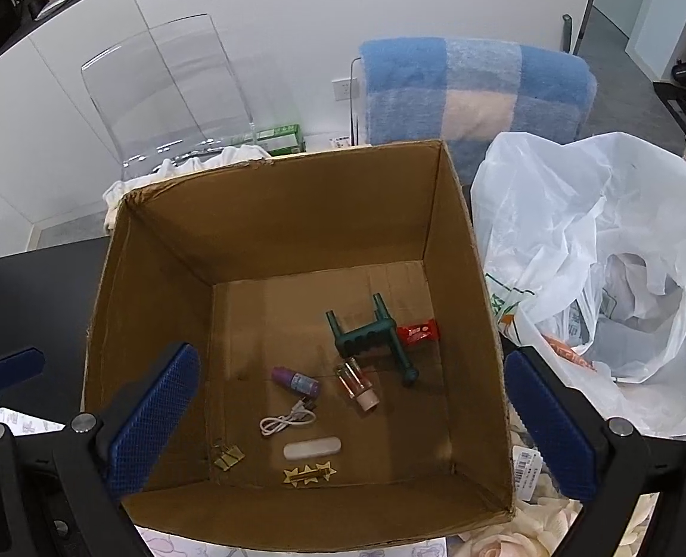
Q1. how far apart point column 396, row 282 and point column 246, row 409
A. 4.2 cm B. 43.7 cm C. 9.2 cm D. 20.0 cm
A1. D. 20.0 cm

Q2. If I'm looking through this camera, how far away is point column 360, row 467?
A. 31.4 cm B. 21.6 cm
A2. A. 31.4 cm

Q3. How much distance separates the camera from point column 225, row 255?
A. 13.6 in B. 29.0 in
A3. A. 13.6 in

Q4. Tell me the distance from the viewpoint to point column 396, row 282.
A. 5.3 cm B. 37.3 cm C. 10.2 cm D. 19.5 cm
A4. B. 37.3 cm

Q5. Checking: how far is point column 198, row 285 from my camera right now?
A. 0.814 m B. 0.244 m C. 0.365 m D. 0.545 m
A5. C. 0.365 m

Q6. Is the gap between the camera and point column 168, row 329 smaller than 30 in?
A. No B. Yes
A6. B. Yes

